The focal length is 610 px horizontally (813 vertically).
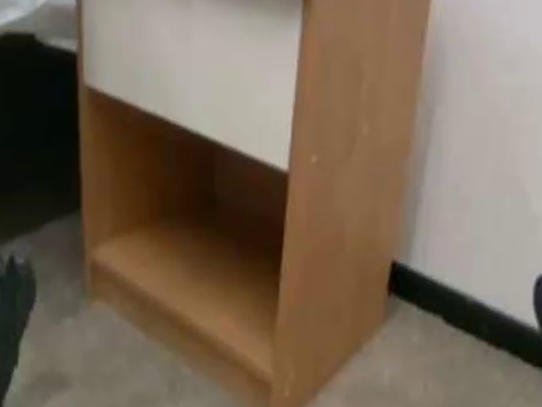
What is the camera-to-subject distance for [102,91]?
0.867 m

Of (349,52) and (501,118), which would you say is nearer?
(349,52)

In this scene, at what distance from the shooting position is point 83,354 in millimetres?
870

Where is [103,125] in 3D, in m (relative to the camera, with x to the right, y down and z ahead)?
(-0.265, -0.091, 0.949)

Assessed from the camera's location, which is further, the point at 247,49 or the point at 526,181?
the point at 526,181

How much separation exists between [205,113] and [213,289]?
24.5 centimetres

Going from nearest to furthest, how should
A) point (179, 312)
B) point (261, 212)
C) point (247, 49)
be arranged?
point (247, 49), point (179, 312), point (261, 212)

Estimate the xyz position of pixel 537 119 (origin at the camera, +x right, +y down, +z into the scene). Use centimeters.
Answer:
(38.0, -8.7, 89.8)

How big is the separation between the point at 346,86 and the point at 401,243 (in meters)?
0.385

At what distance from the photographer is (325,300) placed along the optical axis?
0.822 m

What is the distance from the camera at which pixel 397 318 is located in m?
1.030

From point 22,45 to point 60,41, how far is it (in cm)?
6.5

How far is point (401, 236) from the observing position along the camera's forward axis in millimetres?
1067

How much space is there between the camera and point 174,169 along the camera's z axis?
1.098m

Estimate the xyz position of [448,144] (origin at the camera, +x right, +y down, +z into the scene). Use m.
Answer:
(0.280, -0.068, 0.985)

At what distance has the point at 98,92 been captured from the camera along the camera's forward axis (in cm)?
92.6

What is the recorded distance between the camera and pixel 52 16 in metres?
0.856

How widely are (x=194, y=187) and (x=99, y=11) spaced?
0.378 metres

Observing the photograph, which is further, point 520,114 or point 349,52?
point 520,114

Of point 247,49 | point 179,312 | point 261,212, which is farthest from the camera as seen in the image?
point 261,212

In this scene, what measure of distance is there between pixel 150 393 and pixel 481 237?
1.811ft

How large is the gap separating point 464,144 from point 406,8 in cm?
22.2

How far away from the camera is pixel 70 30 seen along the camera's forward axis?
35.46 inches
